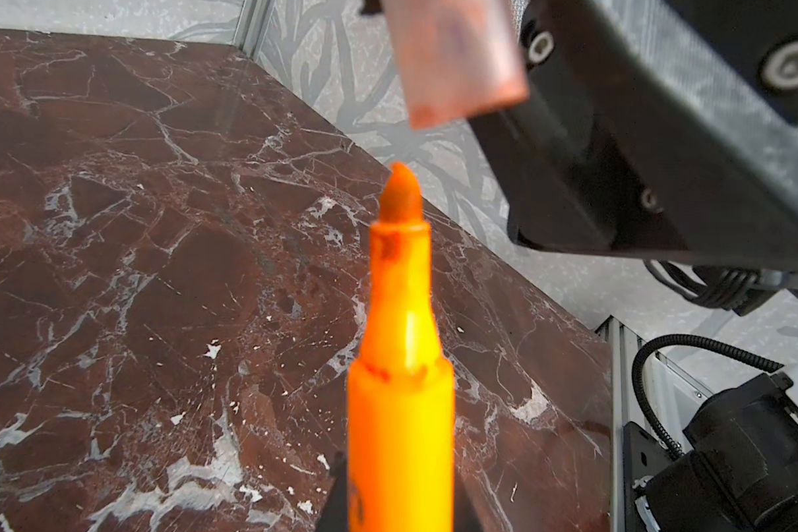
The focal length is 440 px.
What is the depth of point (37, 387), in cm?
23.1
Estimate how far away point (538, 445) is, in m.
0.386
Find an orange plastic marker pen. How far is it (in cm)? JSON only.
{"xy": [401, 401], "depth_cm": 5.6}
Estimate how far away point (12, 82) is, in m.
0.391
